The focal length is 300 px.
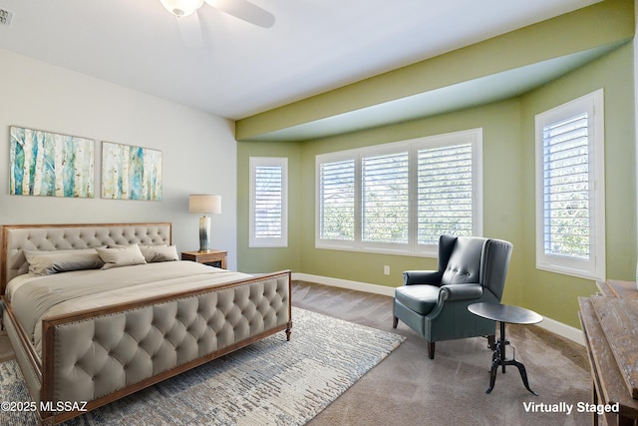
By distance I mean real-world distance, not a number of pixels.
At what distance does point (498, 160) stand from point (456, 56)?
140 cm

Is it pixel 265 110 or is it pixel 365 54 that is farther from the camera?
pixel 265 110

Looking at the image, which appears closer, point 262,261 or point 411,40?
point 411,40

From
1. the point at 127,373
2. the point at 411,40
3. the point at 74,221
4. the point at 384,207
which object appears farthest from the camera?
the point at 384,207

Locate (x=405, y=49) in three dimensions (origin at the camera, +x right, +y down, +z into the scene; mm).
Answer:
(888, -1684, 3074)

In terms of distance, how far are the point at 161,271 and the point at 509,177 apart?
410cm

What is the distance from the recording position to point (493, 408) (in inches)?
74.6

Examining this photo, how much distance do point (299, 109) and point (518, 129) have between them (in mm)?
2897

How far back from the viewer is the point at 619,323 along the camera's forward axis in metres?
1.18

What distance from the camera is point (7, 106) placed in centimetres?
315

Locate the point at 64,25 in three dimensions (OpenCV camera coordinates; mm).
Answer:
(-2308, -1699, 2705)

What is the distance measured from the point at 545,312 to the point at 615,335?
2655 millimetres

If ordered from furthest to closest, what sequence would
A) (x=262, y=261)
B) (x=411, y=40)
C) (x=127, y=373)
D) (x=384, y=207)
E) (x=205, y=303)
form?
(x=262, y=261) > (x=384, y=207) > (x=411, y=40) > (x=205, y=303) > (x=127, y=373)

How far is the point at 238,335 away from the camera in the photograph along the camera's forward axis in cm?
246

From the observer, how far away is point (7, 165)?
3154 millimetres

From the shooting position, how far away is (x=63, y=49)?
3.10 m

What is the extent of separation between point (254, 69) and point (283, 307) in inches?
107

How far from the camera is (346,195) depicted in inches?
201

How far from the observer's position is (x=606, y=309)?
135 centimetres

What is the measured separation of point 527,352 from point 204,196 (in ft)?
13.9

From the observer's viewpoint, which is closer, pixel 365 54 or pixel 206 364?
pixel 206 364

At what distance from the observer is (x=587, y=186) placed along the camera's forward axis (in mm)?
2779

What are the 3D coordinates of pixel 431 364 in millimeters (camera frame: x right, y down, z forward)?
(924, 1248, 2459)
